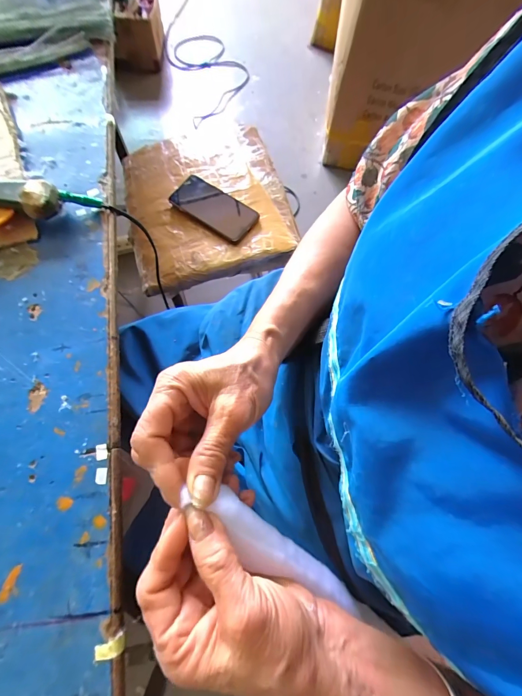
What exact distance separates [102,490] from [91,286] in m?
0.190

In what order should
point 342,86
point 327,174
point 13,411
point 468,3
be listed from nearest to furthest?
point 13,411, point 468,3, point 342,86, point 327,174

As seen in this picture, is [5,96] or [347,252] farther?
[5,96]

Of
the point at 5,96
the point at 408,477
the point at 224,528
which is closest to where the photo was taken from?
the point at 408,477

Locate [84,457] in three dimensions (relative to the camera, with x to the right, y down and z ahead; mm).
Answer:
(-146, 90, 262)

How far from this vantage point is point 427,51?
0.807m

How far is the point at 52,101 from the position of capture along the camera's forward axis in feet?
1.324

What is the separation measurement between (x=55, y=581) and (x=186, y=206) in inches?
23.15

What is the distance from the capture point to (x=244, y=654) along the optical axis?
15.0 cm

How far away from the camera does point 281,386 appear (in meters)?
0.292

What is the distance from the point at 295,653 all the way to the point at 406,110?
0.360 m

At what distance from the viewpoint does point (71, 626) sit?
0.225 m

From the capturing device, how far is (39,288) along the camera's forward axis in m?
0.311

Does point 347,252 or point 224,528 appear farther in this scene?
point 347,252

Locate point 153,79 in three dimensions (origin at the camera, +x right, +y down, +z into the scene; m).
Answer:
(-0.503, -1.259, 1.483)

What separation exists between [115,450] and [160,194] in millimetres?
550

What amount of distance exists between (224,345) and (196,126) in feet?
4.691

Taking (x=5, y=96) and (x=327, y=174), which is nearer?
(x=5, y=96)

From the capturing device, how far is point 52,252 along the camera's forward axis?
326 mm

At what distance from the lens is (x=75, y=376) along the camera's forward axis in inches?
11.21

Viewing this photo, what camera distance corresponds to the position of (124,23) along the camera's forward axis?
129.8cm

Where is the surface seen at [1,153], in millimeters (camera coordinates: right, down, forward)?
(-291, -217, 354)

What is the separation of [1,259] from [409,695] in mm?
468
